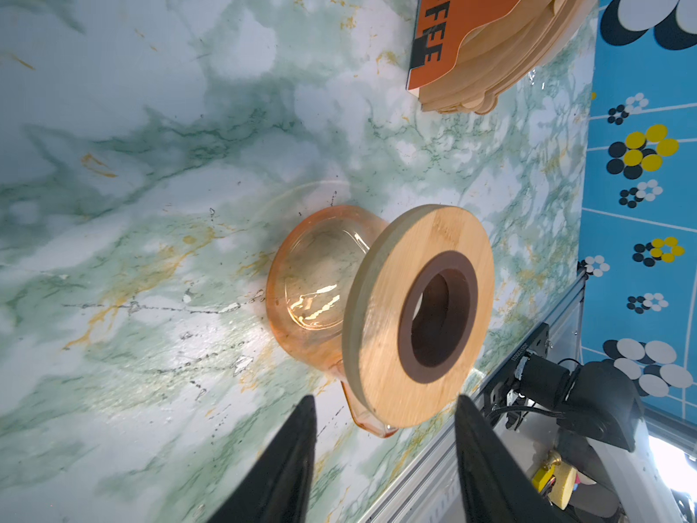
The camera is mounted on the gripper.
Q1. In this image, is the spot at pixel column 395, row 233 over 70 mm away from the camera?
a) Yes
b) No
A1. a

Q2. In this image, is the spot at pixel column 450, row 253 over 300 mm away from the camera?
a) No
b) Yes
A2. a

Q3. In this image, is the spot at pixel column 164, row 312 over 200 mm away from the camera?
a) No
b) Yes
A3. a

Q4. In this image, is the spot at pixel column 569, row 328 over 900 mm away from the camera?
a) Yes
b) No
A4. b

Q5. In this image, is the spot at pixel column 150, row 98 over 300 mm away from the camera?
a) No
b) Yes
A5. a

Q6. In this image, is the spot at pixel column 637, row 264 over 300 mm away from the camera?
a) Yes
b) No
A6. a

